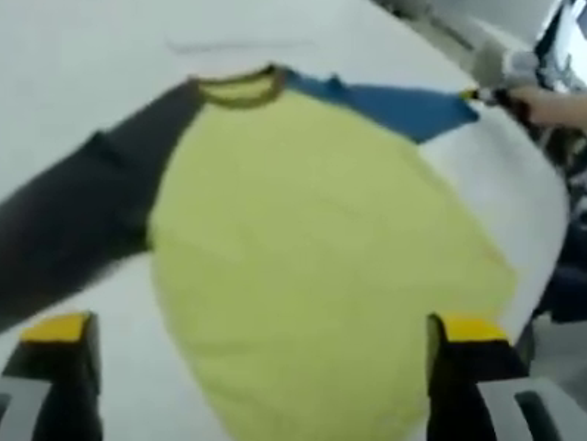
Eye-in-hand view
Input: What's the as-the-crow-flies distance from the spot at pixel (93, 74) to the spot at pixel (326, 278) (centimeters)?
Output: 37.8 centimeters
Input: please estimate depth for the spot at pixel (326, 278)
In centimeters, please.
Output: 26.4 centimeters
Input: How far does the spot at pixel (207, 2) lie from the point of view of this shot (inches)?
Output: 20.3 inches
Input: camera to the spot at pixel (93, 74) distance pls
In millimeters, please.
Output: 317 millimeters
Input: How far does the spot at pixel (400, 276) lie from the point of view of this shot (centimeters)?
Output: 28.7 centimeters
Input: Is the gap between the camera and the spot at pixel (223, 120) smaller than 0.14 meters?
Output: No
